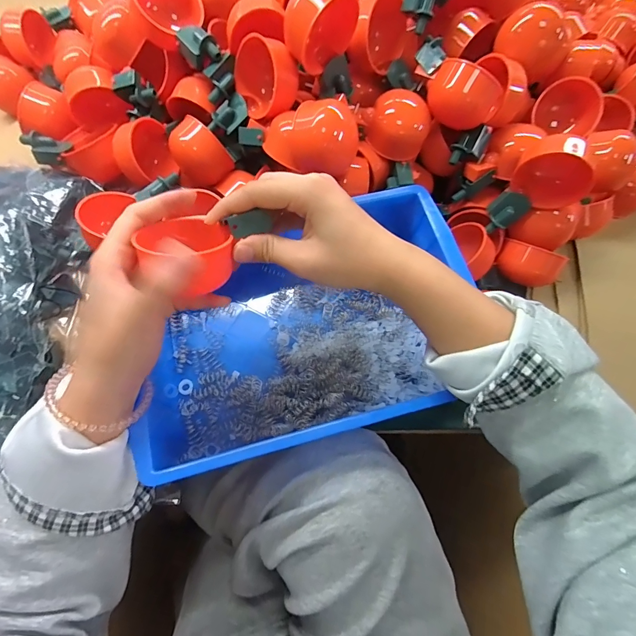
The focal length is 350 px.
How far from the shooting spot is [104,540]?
26.1cm

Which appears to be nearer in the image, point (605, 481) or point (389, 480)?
point (605, 481)

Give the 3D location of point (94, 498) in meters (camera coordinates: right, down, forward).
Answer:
(-0.149, 0.120, 0.234)

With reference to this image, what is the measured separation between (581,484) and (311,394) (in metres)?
0.20

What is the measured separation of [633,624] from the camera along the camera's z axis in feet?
0.55

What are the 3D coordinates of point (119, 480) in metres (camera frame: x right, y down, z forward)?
(-0.140, 0.114, 0.247)

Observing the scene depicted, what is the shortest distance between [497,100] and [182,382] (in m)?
0.40

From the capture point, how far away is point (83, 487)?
8.92 inches

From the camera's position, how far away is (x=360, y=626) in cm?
28.4

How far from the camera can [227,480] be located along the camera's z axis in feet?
1.24

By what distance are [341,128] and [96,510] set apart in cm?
35.0

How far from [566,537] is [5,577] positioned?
35.4cm

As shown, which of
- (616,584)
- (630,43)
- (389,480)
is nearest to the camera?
(616,584)

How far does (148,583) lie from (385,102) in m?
0.74

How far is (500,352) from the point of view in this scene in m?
0.22

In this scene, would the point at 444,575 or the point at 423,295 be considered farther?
the point at 444,575

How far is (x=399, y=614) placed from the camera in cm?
28.5

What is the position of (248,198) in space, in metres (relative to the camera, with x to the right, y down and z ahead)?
(-0.045, -0.078, 0.229)

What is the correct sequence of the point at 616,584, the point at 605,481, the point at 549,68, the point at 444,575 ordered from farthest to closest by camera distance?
1. the point at 549,68
2. the point at 444,575
3. the point at 605,481
4. the point at 616,584

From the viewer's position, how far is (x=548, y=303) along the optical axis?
1.281 ft

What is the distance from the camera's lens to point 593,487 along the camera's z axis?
20.9 centimetres

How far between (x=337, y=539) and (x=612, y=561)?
0.554 feet

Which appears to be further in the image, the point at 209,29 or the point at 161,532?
the point at 161,532
